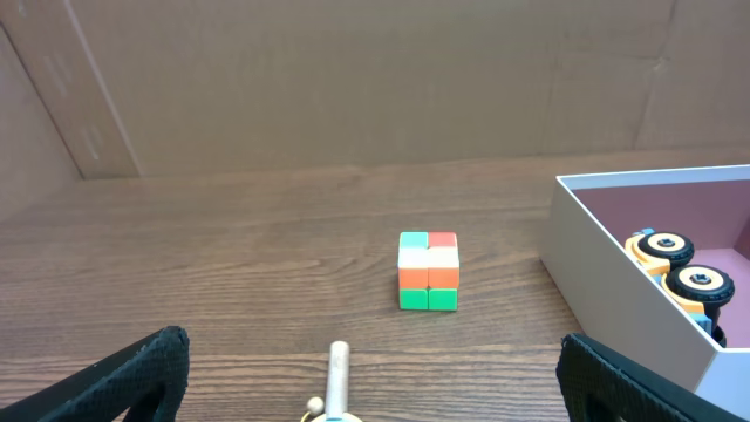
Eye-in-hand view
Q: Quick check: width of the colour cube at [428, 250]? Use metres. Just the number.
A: 0.048
